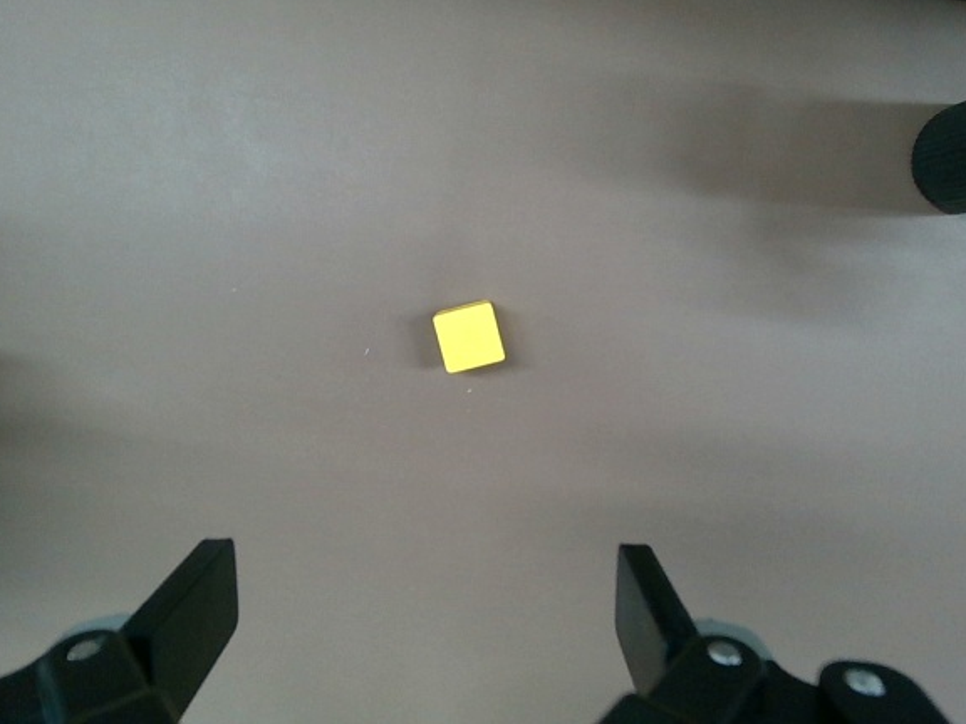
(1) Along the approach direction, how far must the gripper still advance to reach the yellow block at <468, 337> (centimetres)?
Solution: 37.5 cm.
